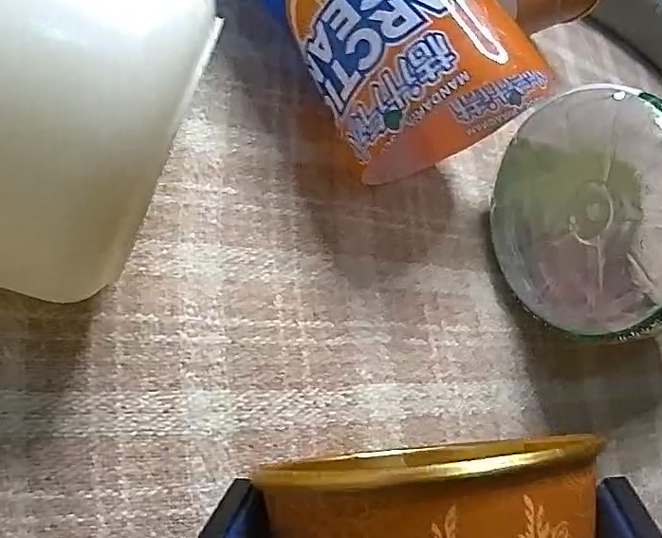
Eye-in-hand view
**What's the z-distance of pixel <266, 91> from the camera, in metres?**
Depth: 0.185 m.

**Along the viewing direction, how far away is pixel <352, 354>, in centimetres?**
16.1 cm from the camera.

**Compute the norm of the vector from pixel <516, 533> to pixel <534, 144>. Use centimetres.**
roughly 14.1 cm

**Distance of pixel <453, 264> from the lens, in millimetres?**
Approximately 195 mm.

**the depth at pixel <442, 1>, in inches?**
It's roughly 5.7 in from the lens.

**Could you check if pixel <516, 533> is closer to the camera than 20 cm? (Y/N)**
Y.

